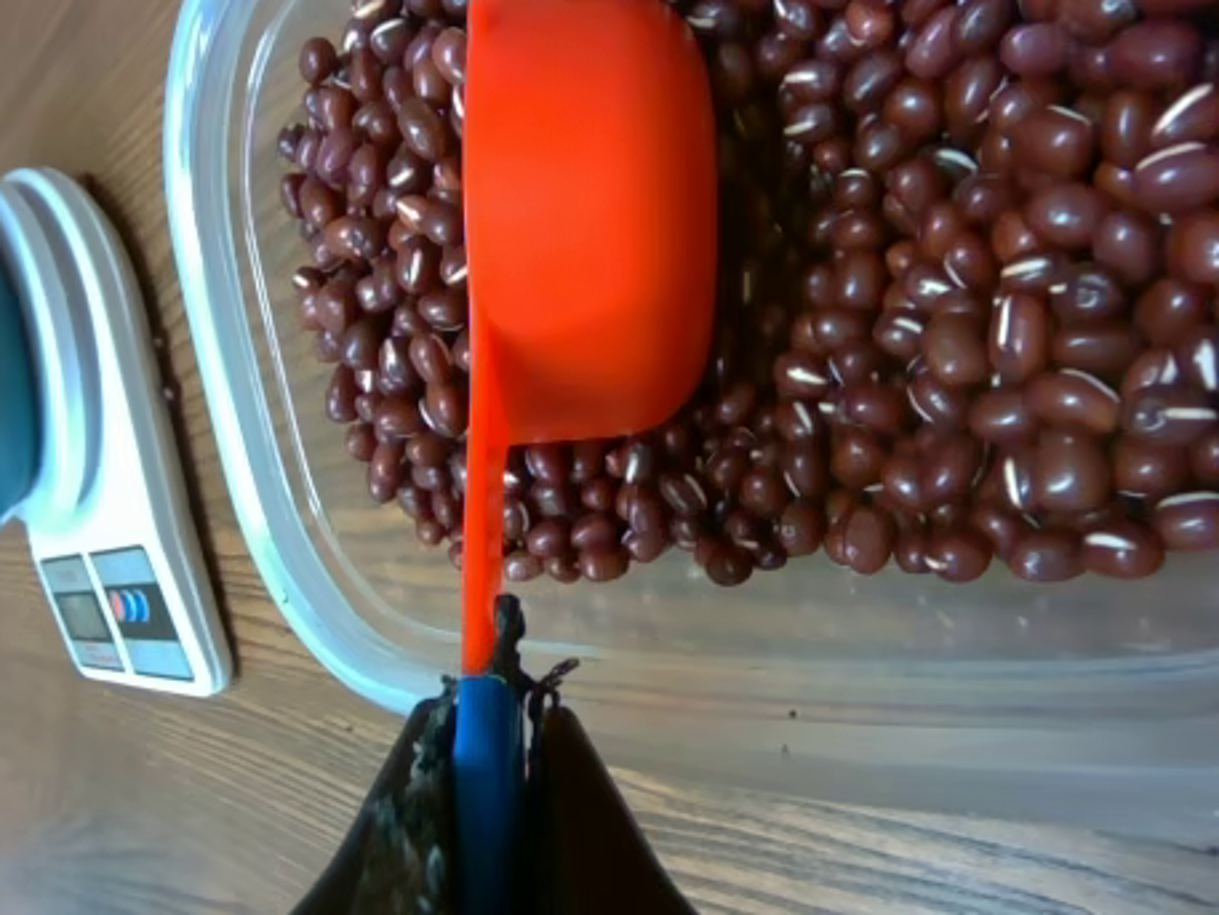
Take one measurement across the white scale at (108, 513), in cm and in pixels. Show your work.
Physical size ~ 21.3 cm
Opposite edges: (21, 169), (148, 687)
Size in pixels = sqrt((148 - 21)**2 + (687 - 169)**2) = 533 px
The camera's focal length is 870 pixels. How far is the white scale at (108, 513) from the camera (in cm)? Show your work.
Distance from the camera = focal length * physical size / size in pixels = 870 * 21.3 / 533 = 34.8 cm
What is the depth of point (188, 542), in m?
0.32
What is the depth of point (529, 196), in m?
0.10
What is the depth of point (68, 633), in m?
0.41
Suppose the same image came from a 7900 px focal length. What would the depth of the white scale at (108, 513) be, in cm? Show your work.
Distance from the camera = focal length * physical size / size in pixels = 7900 * 21.3 / 533 = 315.7 cm
